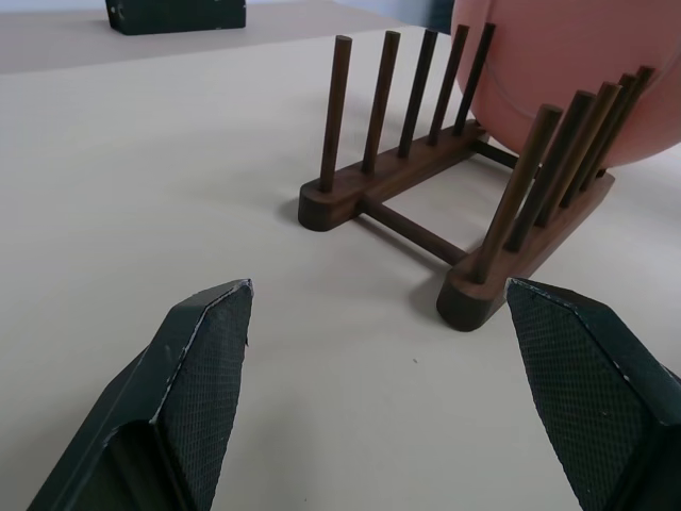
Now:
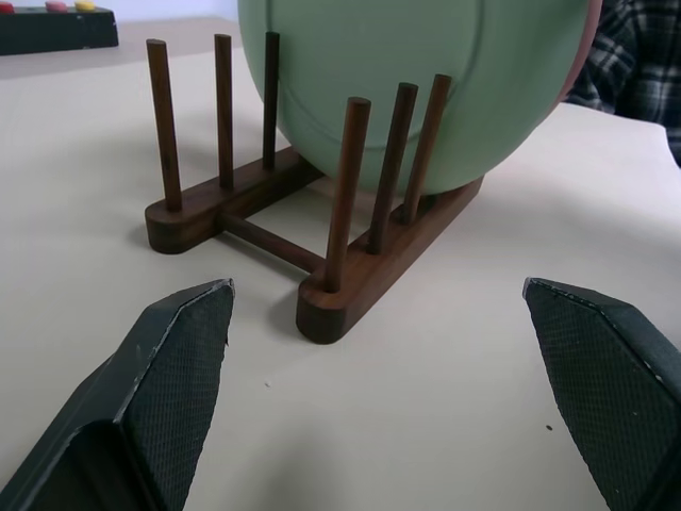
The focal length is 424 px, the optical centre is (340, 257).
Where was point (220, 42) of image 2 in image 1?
[391, 38]
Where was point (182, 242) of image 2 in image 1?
[330, 221]
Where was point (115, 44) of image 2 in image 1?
[243, 25]
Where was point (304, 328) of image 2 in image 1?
[447, 314]
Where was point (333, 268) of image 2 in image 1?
[485, 264]
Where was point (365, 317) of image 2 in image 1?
[500, 312]
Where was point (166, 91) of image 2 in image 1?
[342, 81]
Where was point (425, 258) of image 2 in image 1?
[553, 261]
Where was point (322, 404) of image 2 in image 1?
[467, 386]
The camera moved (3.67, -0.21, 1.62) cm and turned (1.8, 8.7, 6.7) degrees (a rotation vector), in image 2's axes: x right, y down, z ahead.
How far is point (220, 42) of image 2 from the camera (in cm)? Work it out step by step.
In image 1: (391, 38)
Lens distortion: small
Corrected for the turn = (391, 38) rotated by (-1.8, -8.7, -6.7) degrees = (302, 54)
Parallax in x = 302 - 220 = 82 px
Pixels from centre = 302 - 340 = -38 px
Depth = (focal length × move right - pixels from centre × move ahead) / parallax = (424 × 3.67 - (-38) × 1.62) / 82 = (1556.08 - (-61.56)) / 82 = 1617.64 / 82 = 19.7 cm
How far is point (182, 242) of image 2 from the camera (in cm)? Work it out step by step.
In image 1: (330, 221)
Lens distortion: small
Corrected for the turn = (330, 221) rotated by (-1.8, -8.7, -6.7) degrees = (262, 239)
Parallax in x = 262 - 182 = 80 px
Pixels from centre = 262 - 340 = -78 px
Depth = (focal length × move right - pixels from centre × move ahead) / parallax = (424 × 3.67 - (-78) × 1.62) / 80 = (1556.08 - (-126.36)) / 80 = 1682.44 / 80 = 21.0 cm
